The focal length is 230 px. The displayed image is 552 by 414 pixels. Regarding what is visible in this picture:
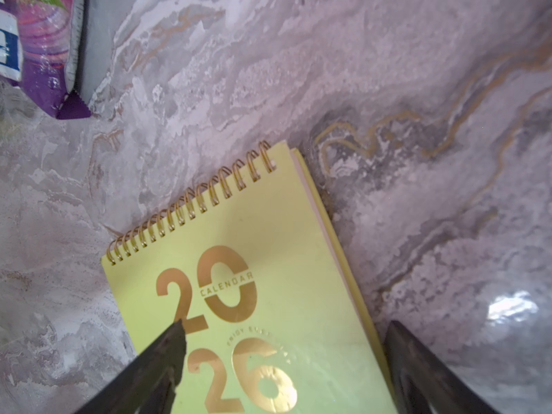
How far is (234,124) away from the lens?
11.4 centimetres

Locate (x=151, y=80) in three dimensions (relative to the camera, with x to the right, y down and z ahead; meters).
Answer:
(-0.071, -0.068, 0.134)

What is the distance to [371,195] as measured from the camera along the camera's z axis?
90 mm

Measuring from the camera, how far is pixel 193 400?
140mm

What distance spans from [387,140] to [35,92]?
8.05 inches

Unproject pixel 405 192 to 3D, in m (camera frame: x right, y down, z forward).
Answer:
(0.048, -0.005, 0.085)

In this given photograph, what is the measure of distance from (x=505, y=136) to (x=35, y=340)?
0.452m

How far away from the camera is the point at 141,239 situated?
0.143m

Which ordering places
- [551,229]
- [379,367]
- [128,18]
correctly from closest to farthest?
[551,229] → [379,367] → [128,18]

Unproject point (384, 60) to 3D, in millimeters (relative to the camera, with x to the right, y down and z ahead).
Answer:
(39, -49, 81)

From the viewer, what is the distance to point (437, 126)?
0.077 m

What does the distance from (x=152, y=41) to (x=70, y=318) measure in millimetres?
251

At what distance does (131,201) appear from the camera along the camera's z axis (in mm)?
161

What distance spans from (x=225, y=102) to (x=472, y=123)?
101mm

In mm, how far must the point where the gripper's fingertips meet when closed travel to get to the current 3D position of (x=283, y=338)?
14

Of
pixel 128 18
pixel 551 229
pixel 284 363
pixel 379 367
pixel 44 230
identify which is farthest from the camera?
pixel 44 230

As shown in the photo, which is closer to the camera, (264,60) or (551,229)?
(551,229)

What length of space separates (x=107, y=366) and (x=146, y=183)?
176mm

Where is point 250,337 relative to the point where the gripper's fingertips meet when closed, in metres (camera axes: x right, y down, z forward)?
(-0.016, 0.011, 0.020)

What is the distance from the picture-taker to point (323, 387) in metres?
0.102

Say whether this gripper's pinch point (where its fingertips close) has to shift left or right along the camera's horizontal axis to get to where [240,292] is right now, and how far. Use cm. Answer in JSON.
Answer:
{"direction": "left", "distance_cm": 2.0}

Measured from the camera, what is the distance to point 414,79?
0.078 m

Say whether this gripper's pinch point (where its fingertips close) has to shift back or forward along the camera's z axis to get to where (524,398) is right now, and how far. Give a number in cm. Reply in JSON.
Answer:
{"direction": "back", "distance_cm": 1.7}

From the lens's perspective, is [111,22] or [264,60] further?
[111,22]

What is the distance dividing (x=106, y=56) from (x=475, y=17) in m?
0.188

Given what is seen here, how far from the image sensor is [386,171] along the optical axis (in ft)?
0.284

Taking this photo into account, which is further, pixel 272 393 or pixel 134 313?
pixel 134 313
